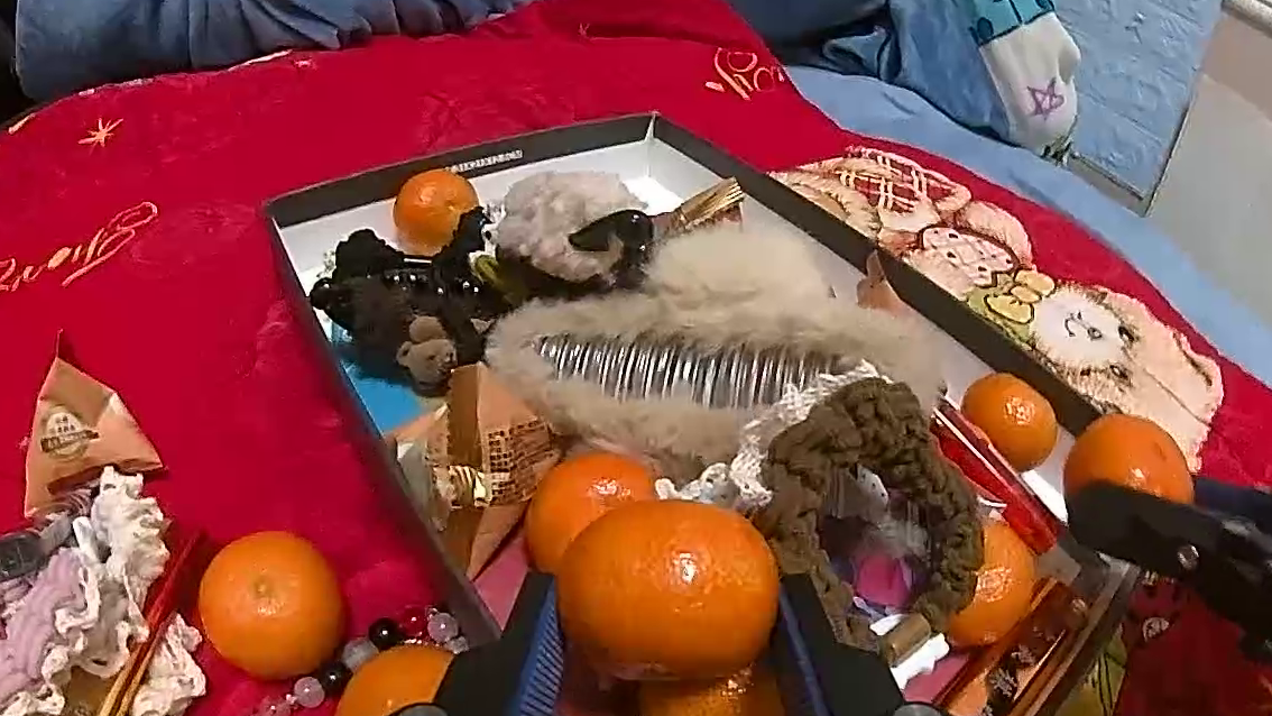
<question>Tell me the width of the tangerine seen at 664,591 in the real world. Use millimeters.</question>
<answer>About 36 millimeters</answer>
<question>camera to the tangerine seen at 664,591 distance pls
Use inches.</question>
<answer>About 4.0 inches</answer>
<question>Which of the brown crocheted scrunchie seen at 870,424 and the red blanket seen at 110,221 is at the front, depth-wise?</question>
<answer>The brown crocheted scrunchie</answer>
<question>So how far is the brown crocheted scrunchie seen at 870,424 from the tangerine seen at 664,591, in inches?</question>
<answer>About 2.3 inches</answer>
